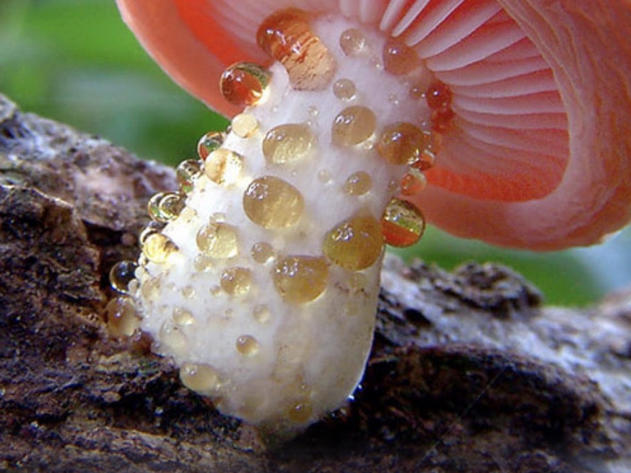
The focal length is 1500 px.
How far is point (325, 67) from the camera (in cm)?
9.2
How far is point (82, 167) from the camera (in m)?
0.101
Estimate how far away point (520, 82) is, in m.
0.092
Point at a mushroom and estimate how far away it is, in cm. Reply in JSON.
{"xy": [376, 65], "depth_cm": 9.3}
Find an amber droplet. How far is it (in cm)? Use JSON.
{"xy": [297, 50], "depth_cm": 9.3}
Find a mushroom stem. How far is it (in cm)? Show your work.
Pixel: (291, 220)
Opposite edges: (221, 409), (364, 28)
Span in pixels = sqrt((364 - 221)^2 + (409 - 28)^2) = 407 px
Actual span: about 2.5 cm
Depth = focal length * actual span / span in pixels = 1500 * 2.5 / 407 = 9.2 cm
